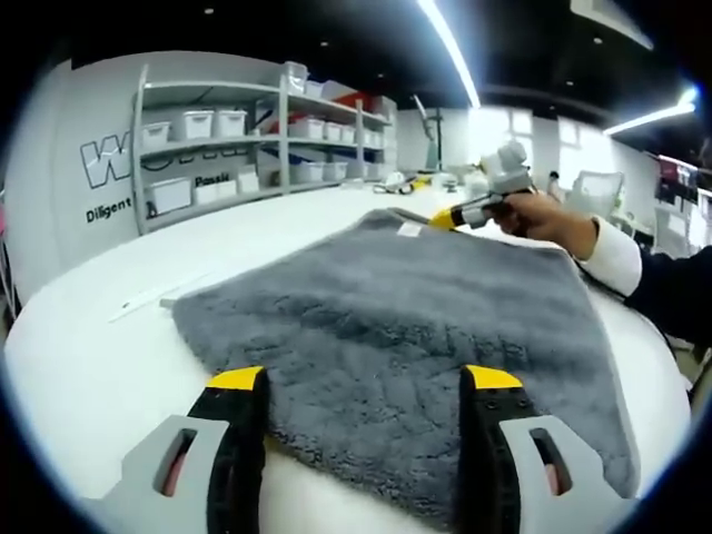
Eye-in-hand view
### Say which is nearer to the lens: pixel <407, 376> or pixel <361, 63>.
Pixel <407, 376>

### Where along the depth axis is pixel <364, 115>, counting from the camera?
~3.17 meters

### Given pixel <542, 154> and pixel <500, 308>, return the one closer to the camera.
Pixel <500, 308>

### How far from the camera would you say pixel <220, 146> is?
~1.77 meters

